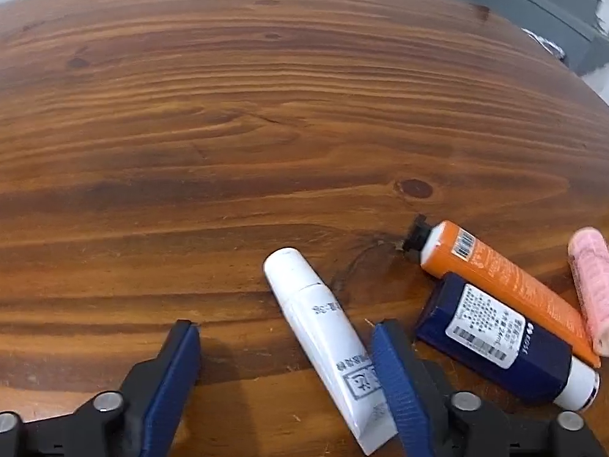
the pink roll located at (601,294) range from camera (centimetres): 12
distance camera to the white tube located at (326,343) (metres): 0.12
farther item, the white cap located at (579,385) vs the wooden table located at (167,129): wooden table
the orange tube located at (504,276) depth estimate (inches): 5
